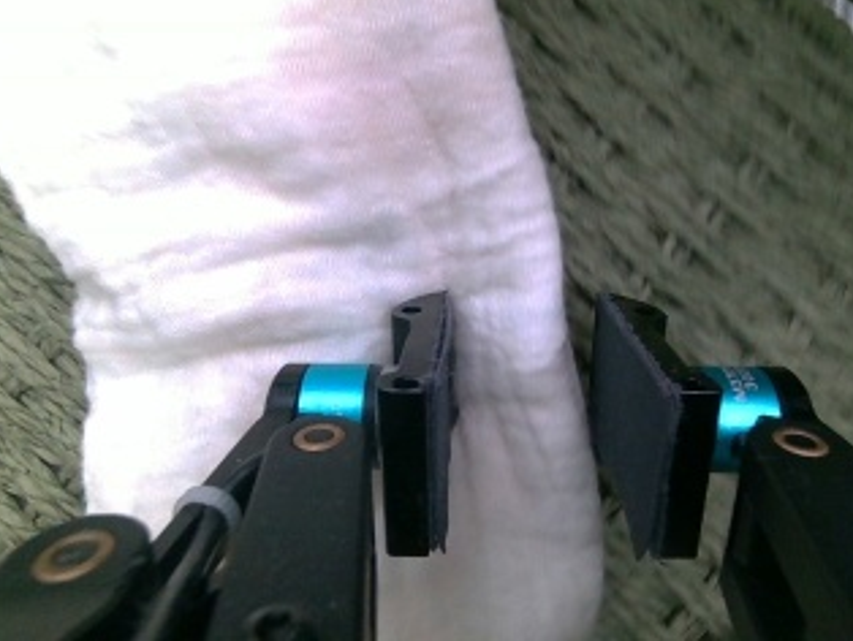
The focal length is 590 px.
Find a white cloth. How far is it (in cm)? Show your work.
Pixel: (262, 145)
Endpoints: (76, 340), (557, 267)
Size in the image = sqrt((557 - 76)^2 + (340 - 267)^2) = 487 px
Physical size: about 8.2 cm
Depth = focal length * physical size / size in the image = 590 * 8.2 / 487 = 9.9 cm
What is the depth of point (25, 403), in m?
0.116
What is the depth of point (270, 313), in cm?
9.6
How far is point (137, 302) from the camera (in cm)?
9.5
